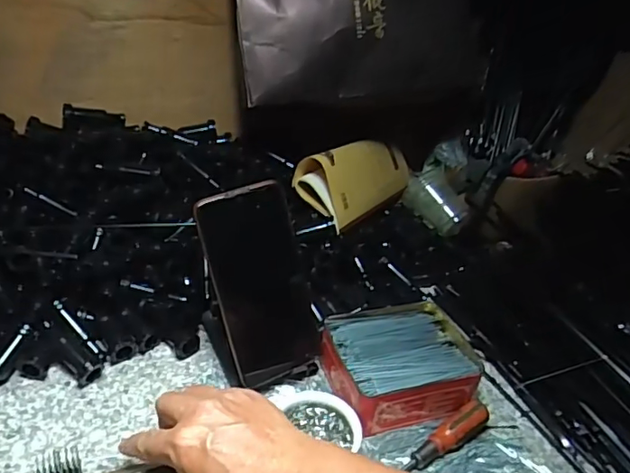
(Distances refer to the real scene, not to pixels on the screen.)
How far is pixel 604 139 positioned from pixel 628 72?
0.09 m

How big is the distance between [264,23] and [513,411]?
0.46 meters

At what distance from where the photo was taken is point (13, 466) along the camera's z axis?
40.9cm

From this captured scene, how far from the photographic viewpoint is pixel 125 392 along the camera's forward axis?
477 millimetres

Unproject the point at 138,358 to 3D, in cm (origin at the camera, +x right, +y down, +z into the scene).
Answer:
(-16.3, 11.3, 51.0)

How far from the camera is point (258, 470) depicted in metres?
0.33

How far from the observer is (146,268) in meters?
0.55

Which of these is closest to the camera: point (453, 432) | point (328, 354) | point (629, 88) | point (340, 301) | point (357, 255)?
point (453, 432)

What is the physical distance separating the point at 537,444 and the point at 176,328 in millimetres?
337

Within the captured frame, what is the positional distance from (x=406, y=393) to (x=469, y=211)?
1.141 feet

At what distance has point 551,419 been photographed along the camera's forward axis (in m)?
0.49

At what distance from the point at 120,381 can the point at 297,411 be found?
0.16 metres

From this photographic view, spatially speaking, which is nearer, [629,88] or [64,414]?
[64,414]

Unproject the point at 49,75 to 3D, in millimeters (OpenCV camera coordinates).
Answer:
(-295, -179, 614)

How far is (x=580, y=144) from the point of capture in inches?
33.07

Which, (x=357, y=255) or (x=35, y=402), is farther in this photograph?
(x=357, y=255)

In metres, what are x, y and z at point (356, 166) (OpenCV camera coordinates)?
(0.049, -0.084, 0.660)

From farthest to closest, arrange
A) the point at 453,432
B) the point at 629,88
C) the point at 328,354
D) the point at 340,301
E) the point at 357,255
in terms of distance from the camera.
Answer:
the point at 629,88 > the point at 357,255 > the point at 340,301 > the point at 328,354 > the point at 453,432

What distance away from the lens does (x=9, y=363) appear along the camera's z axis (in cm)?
47.1

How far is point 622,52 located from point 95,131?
0.71 metres

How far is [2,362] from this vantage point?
1.521ft

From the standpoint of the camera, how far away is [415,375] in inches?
18.74
